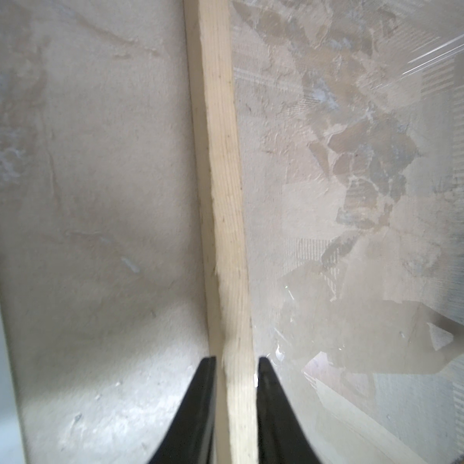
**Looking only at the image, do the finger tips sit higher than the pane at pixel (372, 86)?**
No.

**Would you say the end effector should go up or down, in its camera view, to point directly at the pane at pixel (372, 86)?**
Up.

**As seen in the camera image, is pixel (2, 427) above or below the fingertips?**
Below.

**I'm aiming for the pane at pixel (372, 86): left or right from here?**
Right.

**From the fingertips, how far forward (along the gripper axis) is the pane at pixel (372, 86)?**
13.2 centimeters.

